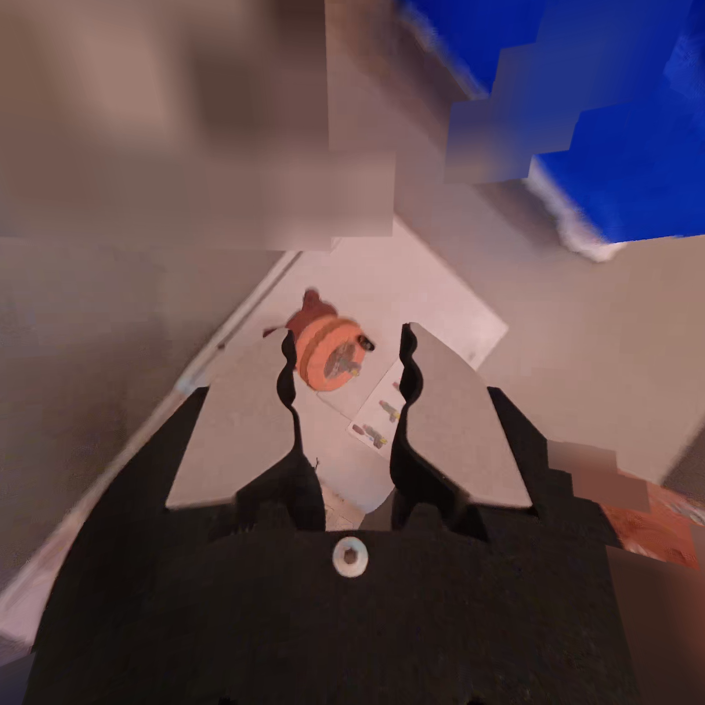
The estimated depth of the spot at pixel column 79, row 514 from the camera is 8 inches.
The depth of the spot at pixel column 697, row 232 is 8 inches.
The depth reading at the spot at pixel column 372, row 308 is 9 inches.
